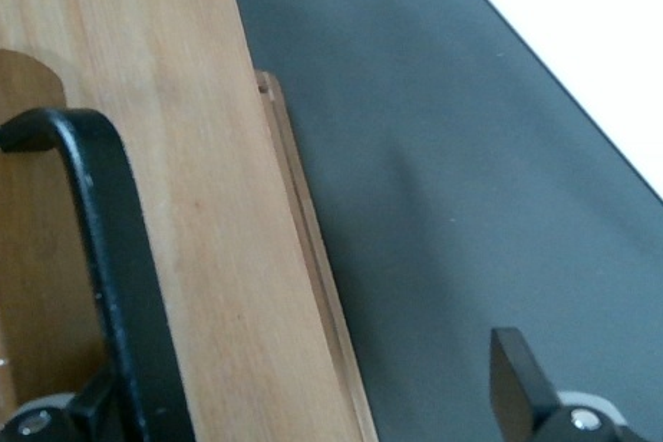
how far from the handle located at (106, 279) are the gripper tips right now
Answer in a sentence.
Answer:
I'd put it at 6.3 centimetres.
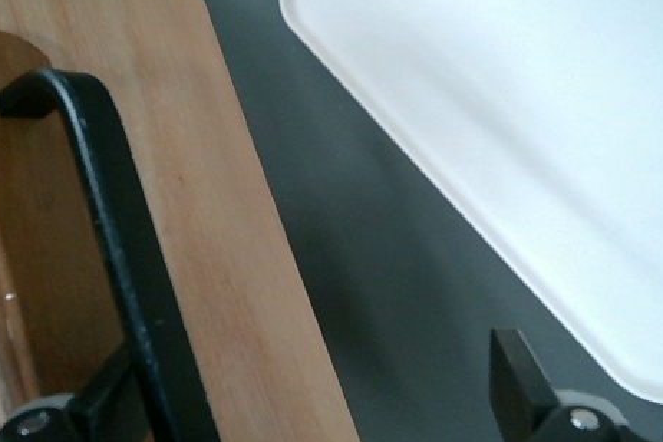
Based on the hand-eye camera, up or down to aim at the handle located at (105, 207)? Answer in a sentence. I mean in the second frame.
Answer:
Move up in the image.
